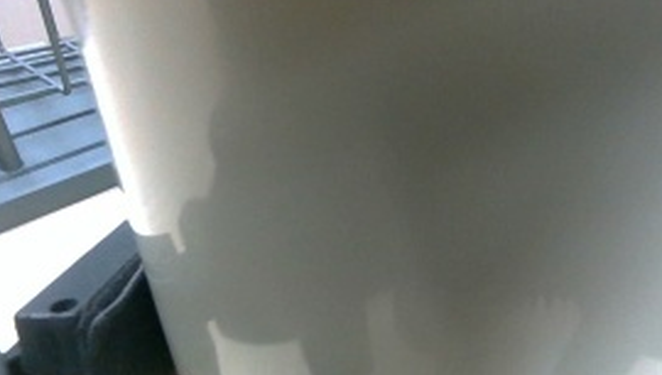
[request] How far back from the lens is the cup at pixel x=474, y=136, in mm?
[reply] From the lens, the cup at pixel x=474, y=136 is about 46 millimetres away.
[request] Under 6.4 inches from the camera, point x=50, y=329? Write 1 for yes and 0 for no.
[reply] 1
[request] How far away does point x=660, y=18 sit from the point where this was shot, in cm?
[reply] The distance from the camera to point x=660, y=18 is 4.0 centimetres.
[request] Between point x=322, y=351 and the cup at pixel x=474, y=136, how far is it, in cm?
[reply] In the real scene, the cup at pixel x=474, y=136 and point x=322, y=351 are separated by 3.0 centimetres, point to point.
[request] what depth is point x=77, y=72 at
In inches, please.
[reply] The distance between the lens and point x=77, y=72 is 11.5 inches.
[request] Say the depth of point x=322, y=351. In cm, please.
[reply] In camera coordinates, point x=322, y=351 has a depth of 6.1 centimetres.
